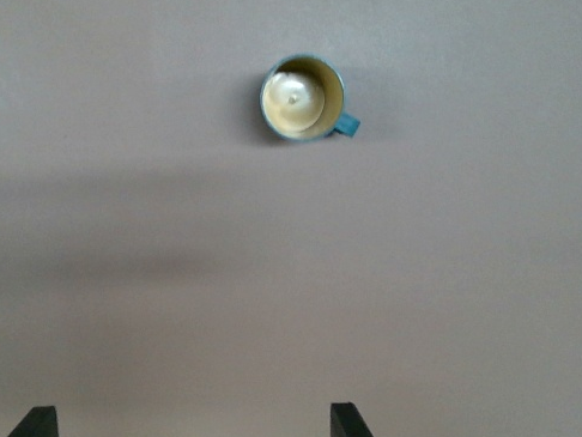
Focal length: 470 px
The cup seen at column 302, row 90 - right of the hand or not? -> yep
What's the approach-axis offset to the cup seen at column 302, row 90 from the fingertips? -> 38.9 cm.
